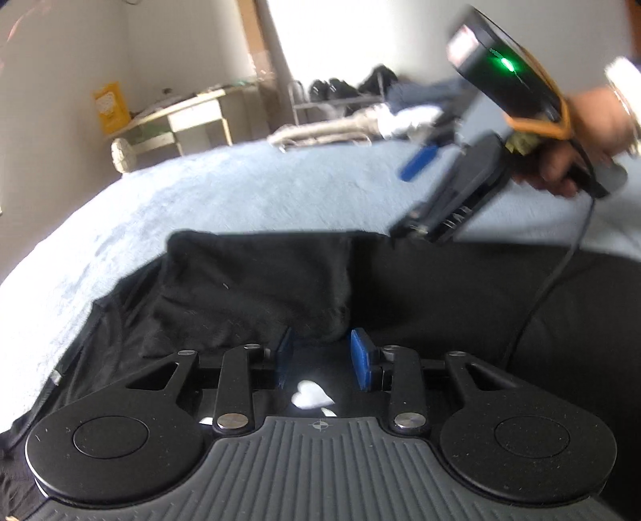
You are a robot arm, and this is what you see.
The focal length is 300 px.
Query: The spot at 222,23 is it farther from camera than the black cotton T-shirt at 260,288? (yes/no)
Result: yes
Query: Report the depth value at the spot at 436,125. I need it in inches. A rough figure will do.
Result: 9 inches
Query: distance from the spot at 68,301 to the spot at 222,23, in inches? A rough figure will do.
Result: 62 inches
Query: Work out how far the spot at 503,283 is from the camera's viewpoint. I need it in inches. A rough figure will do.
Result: 7 inches
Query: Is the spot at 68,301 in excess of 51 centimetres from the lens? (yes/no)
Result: no
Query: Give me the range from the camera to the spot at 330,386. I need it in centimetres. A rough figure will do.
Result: 14 centimetres
